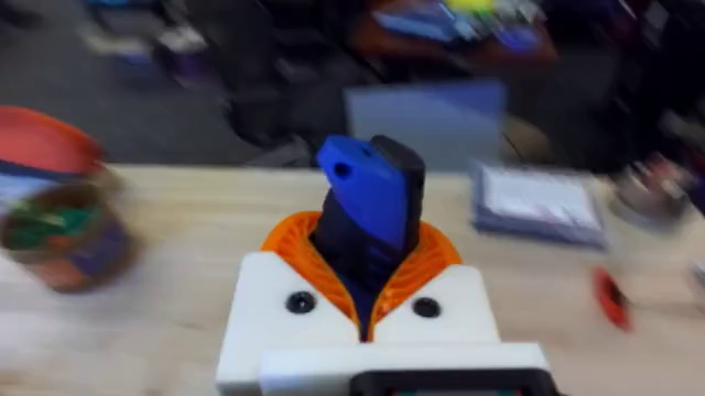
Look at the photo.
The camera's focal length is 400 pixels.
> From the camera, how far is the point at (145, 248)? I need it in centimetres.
Looks like 62.0 centimetres.
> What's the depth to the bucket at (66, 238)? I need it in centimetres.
Approximately 49.9 centimetres.
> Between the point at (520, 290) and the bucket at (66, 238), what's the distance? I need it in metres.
Estimated: 0.590 metres.
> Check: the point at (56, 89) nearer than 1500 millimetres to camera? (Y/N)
N
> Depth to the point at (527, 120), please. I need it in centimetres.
Roughly 245.5 centimetres from the viewpoint.
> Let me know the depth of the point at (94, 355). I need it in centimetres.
Around 48.9 centimetres.
